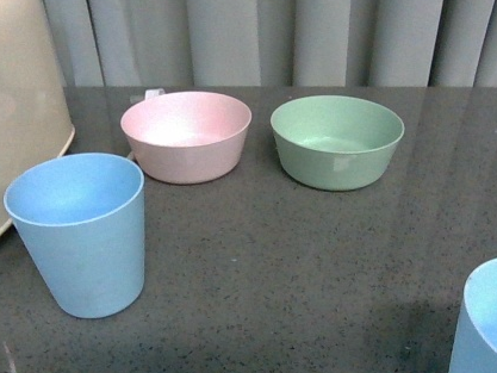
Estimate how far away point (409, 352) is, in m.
0.27
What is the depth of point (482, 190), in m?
0.42
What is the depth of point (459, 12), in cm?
56.2
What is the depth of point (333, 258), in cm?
34.0
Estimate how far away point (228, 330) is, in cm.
28.4
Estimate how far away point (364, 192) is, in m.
0.41
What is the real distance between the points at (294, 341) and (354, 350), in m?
0.04
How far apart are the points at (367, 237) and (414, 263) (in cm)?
4.1
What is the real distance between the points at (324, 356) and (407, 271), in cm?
10.0
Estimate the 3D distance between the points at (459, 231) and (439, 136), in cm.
16.9
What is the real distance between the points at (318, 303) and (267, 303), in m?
0.03
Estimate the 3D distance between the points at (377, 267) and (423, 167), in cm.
16.3
